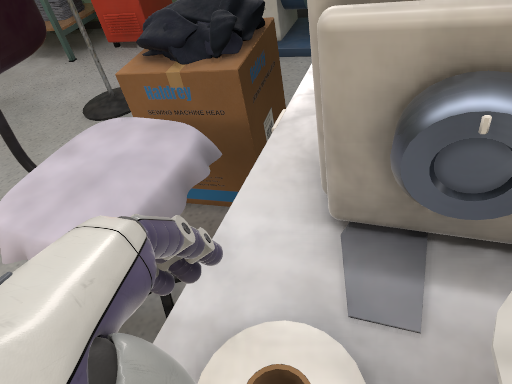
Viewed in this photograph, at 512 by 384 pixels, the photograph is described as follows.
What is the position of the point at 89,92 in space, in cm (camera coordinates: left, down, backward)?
(110.8, -66.2, -259.6)

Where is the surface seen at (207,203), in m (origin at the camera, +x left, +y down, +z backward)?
(0.191, 0.045, -1.538)

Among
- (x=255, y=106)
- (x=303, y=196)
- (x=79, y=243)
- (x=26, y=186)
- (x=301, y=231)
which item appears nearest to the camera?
(x=79, y=243)

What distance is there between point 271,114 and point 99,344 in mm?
1390

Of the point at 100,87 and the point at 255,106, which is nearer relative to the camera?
the point at 255,106

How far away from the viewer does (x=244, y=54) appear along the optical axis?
1179 millimetres

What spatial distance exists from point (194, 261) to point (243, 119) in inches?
40.99

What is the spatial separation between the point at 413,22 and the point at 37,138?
2.430 meters

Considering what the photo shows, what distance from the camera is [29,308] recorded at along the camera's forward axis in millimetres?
82

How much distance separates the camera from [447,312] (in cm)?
25.2

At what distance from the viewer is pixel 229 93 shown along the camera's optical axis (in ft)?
3.819

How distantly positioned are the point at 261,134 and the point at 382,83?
44.48 inches

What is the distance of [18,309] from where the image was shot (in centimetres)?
8.1

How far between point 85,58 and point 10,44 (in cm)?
251.8

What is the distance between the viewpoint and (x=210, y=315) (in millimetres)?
280

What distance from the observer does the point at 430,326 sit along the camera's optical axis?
0.247 m

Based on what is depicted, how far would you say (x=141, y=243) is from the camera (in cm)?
12.9

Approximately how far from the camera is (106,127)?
40.24 inches

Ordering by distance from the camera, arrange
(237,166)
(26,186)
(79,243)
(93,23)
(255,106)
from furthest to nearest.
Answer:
(93,23) > (237,166) > (255,106) > (26,186) > (79,243)

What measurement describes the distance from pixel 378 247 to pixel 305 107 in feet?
0.759

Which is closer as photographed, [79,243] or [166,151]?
[79,243]

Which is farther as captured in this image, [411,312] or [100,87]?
[100,87]

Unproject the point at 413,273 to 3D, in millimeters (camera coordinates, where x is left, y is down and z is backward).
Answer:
(-111, 58, -276)
